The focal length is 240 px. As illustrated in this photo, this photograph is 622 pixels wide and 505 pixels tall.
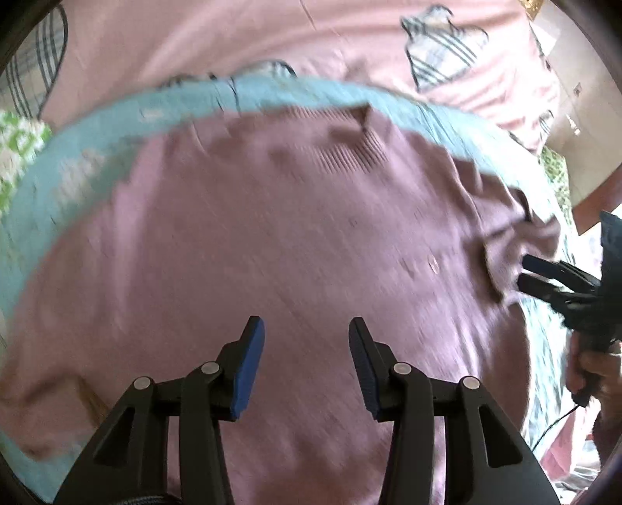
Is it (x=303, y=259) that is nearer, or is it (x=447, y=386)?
(x=447, y=386)

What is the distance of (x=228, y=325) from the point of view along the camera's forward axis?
16.7 cm

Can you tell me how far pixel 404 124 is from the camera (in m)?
0.29

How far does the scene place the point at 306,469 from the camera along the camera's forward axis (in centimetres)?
14.0

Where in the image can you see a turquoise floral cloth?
(77,155)

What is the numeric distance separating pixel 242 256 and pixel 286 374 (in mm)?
98

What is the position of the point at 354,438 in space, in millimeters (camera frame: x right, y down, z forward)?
(40, 147, 159)

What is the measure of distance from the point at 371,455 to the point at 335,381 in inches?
3.55

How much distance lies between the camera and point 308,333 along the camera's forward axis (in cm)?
17.6

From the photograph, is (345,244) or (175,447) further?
(345,244)

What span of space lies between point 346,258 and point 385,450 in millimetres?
185

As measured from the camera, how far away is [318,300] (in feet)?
0.60

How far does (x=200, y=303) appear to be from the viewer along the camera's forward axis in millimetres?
170

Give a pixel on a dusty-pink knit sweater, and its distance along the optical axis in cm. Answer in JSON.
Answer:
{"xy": [291, 217], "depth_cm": 20.0}

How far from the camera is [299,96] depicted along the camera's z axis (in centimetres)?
25.0

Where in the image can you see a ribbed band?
(350, 151)

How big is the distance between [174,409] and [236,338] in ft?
0.34

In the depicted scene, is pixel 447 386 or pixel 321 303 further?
pixel 321 303

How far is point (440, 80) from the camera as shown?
300mm

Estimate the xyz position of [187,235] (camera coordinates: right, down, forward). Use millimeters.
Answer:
(-97, -21, 179)
